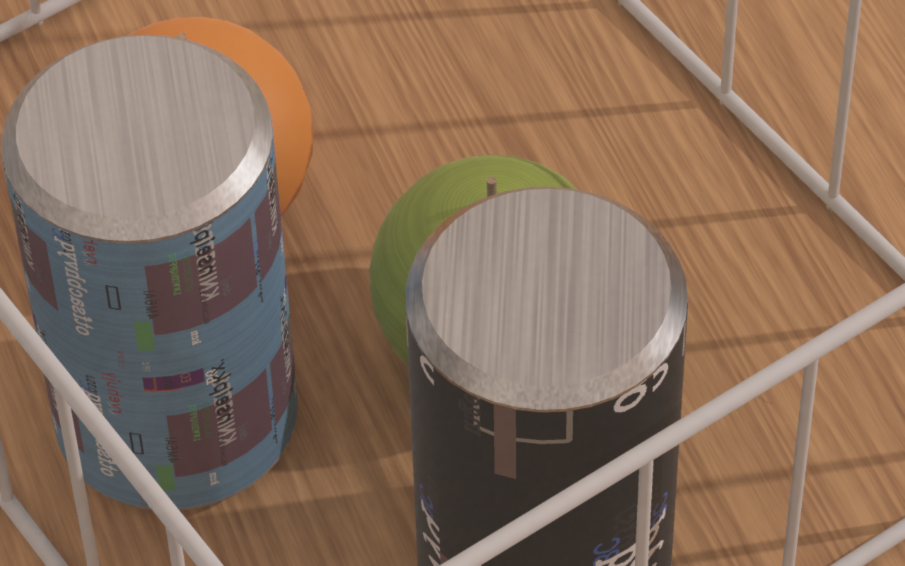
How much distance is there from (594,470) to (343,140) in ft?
0.698

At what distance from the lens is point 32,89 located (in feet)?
2.653

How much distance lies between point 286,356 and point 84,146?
95 mm

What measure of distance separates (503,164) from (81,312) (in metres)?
0.129

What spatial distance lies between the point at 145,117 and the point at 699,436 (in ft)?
0.608

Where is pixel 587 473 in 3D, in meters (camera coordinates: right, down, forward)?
(0.032, 0.045, 0.773)

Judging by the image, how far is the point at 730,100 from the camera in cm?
95.8

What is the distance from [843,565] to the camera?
85.8cm

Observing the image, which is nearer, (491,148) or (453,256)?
(453,256)

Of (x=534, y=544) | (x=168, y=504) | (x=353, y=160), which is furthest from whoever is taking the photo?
(x=353, y=160)

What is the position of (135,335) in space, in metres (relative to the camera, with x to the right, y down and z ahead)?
(-0.078, 0.013, 0.813)

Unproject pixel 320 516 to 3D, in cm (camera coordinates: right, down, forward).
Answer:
(-3.5, 6.2, 87.7)

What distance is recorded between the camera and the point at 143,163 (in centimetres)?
79.4

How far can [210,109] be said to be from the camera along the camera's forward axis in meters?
0.804

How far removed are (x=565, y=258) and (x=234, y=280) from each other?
88 mm

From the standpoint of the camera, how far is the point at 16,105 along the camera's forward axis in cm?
80.8

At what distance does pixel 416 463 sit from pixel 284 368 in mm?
68

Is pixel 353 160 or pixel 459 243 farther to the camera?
pixel 353 160

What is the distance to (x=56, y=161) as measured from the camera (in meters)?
0.794

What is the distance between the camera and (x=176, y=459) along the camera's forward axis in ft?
2.806

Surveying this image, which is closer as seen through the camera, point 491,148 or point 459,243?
point 459,243

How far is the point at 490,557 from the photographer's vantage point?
733mm

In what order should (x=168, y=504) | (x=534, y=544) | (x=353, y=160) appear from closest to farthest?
(x=168, y=504), (x=534, y=544), (x=353, y=160)
